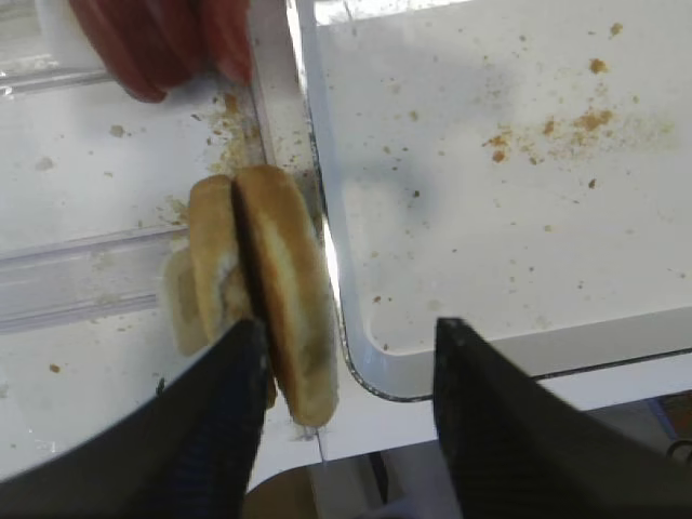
The additional distance from the camera to pixel (373, 235), beyond pixel (156, 50), is 6.6 centimetres.
